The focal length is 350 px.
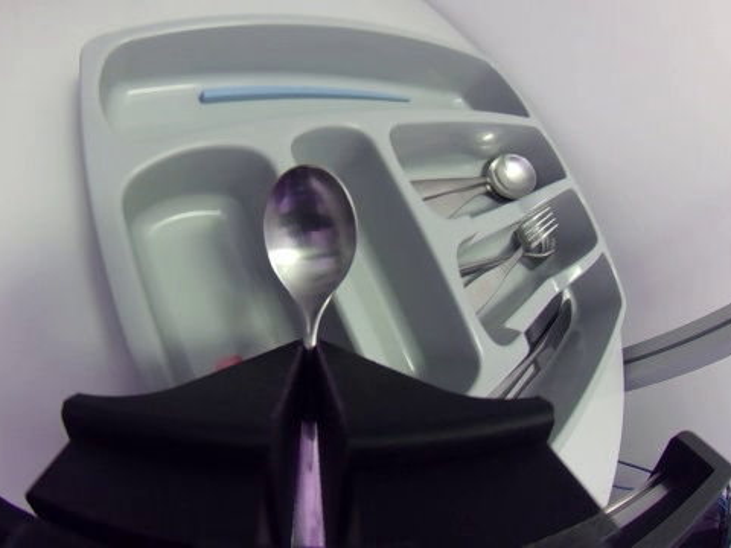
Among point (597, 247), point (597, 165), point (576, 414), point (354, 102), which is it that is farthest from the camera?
point (597, 165)

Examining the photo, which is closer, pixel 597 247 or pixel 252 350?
pixel 252 350

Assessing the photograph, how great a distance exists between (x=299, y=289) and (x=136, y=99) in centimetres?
14.1

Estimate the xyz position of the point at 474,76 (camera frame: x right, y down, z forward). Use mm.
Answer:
(117, -195, 298)

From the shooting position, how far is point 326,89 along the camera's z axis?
8.35 inches

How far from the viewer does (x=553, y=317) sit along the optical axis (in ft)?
0.881

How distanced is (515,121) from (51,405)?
1.114 ft

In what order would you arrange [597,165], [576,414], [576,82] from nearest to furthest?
[576,414], [576,82], [597,165]

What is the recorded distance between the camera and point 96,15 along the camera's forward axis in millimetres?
133

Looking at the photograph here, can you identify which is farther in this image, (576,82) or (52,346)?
(576,82)

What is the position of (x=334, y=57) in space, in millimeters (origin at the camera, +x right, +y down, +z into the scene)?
(-16, -144, 198)

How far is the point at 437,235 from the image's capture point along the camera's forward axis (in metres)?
0.148

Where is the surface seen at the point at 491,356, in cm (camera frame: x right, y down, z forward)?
(5.5, 3.6, 14.2)

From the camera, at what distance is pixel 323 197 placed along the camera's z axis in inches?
3.83

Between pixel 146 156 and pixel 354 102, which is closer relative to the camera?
pixel 146 156

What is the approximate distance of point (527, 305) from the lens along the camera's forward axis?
215 mm

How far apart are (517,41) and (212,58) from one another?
0.551 meters

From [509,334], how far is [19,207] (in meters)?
0.236

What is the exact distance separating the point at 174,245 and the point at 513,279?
0.745 ft

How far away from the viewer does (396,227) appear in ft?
0.496

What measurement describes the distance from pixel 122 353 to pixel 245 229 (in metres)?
0.074

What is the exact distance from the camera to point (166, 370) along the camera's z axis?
87mm

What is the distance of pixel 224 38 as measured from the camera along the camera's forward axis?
0.462 ft
